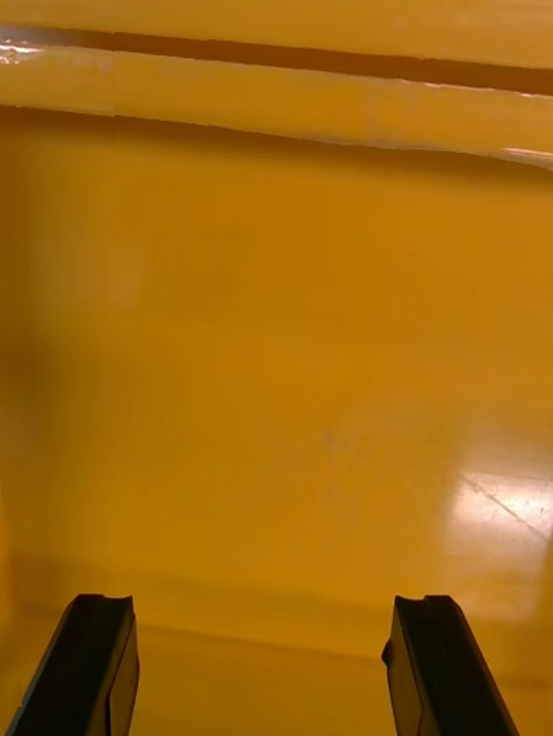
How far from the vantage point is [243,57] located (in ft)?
0.447

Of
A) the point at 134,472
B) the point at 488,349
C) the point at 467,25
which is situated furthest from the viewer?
the point at 134,472

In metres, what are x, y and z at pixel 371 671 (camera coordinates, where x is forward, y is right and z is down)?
(0.313, 0.050, 0.160)

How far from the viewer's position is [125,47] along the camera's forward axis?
0.136 m

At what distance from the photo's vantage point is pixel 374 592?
0.300 metres

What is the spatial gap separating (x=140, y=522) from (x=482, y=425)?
169 millimetres

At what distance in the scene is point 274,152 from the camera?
205mm

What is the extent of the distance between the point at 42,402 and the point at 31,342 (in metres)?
0.030

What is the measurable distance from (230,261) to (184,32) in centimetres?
10.0

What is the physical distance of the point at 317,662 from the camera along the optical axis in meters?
0.315

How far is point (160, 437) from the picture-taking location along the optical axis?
0.265m

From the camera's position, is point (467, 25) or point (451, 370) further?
point (451, 370)

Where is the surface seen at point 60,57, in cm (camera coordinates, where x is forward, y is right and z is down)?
(13.8, -5.4, -7.8)

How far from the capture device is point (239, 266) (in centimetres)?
22.6

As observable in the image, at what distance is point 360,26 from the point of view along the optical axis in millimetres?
130

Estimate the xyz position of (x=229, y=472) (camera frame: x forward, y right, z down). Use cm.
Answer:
(27.1, -2.2, 4.8)

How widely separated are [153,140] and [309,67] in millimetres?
86

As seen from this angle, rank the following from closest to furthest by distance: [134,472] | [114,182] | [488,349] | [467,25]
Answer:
1. [467,25]
2. [114,182]
3. [488,349]
4. [134,472]

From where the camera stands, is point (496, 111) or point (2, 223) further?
point (2, 223)

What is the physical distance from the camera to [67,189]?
0.216m

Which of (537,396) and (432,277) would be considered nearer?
(432,277)

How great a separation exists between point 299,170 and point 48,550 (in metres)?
0.230

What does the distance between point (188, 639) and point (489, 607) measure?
15.9cm
